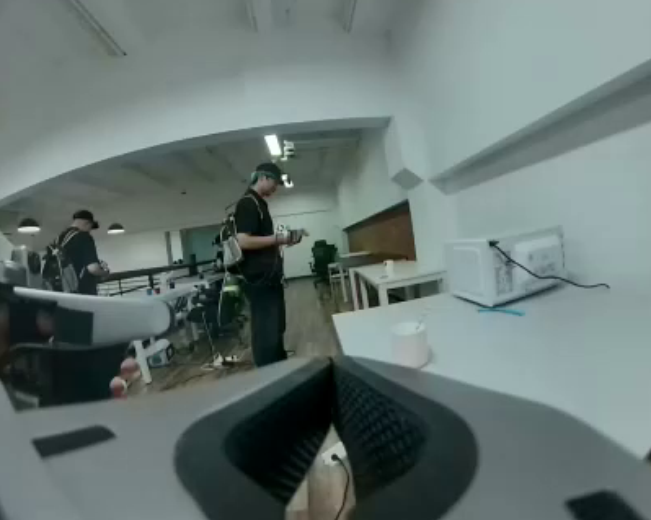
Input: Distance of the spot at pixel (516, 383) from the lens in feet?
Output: 1.3
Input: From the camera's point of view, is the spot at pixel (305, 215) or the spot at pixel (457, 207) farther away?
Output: spot at pixel (305, 215)
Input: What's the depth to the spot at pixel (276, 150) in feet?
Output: 13.0
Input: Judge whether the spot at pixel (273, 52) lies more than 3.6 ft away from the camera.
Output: yes
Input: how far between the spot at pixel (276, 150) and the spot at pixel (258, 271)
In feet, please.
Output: 10.1
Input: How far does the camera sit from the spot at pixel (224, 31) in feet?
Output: 5.8
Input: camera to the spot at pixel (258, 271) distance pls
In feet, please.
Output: 5.4
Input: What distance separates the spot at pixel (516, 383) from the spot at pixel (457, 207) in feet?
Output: 5.6
